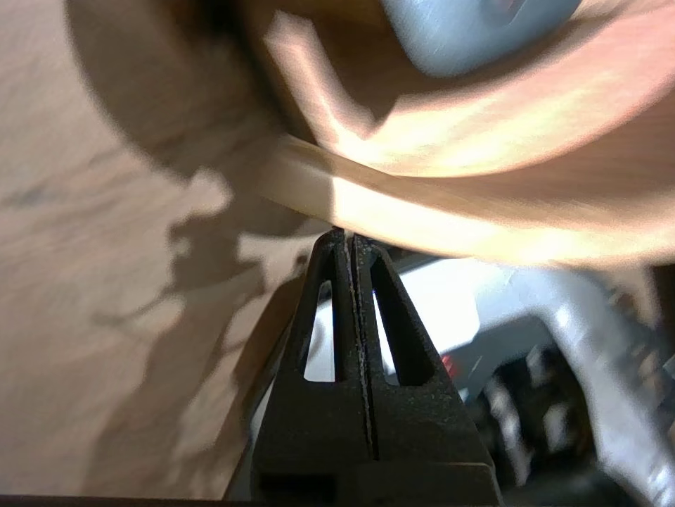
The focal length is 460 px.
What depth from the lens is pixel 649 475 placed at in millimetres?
592

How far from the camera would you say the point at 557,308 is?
56.0cm

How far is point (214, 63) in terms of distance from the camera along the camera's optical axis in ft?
2.182

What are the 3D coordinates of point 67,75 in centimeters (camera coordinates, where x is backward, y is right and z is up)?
(-64.0, -39.2, 25.8)

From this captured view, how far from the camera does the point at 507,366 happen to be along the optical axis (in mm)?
663

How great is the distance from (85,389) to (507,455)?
68.1 centimetres

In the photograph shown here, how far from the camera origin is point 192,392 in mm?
783

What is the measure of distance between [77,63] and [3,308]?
0.398 metres

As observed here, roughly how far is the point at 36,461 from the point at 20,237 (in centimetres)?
39.8

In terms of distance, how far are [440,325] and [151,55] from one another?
1.795 feet

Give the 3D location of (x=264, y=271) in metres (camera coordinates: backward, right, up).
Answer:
(-0.758, -0.123, -0.030)

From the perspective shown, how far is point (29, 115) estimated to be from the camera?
641 mm

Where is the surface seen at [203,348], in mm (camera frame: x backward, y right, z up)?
(-769, -230, -163)

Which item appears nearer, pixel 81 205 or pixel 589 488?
pixel 589 488

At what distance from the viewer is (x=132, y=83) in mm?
654

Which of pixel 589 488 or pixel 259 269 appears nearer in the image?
pixel 589 488

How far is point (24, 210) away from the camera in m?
0.666

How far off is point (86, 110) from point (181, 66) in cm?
15.5

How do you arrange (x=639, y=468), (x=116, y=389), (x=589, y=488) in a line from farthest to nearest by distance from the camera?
(x=116, y=389), (x=639, y=468), (x=589, y=488)

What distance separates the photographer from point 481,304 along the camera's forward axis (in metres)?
0.534

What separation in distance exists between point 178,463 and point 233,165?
21.43 inches

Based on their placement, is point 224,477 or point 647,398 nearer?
point 647,398

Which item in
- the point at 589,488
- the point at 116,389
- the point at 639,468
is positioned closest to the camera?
the point at 589,488
